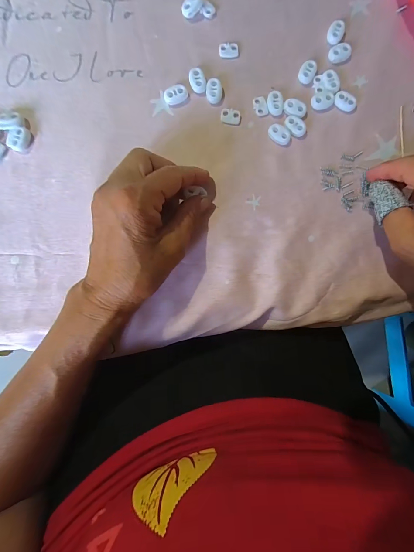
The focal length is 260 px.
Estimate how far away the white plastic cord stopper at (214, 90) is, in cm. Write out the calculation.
Endpoints: (214, 78), (214, 105)
True size ≈ 2.6 cm
Apparent size = 105 − 78 = 27 px
Depth = focal length × true size ÷ apparent size = 260 × 2.6 ÷ 27 = 25.0 cm
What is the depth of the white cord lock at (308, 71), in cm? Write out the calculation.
Endpoints: (313, 60), (301, 84)
True size ≈ 2.6 cm
Apparent size = √((313 − 301)² + (84 − 60)²) = 27 px
Depth = focal length × true size ÷ apparent size = 260 × 2.6 ÷ 27 = 25.0 cm
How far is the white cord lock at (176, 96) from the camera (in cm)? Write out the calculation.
Endpoints: (163, 95), (188, 95)
True size ≈ 2.4 cm
Apparent size = 188 − 163 = 25 px
Depth = focal length × true size ÷ apparent size = 260 × 2.4 ÷ 25 = 25.0 cm
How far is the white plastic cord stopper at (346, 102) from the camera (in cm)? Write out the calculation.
Endpoints: (333, 102), (356, 102)
True size ≈ 2.2 cm
Apparent size = 356 − 333 = 23 px
Depth = focal length × true size ÷ apparent size = 260 × 2.2 ÷ 23 = 24.9 cm
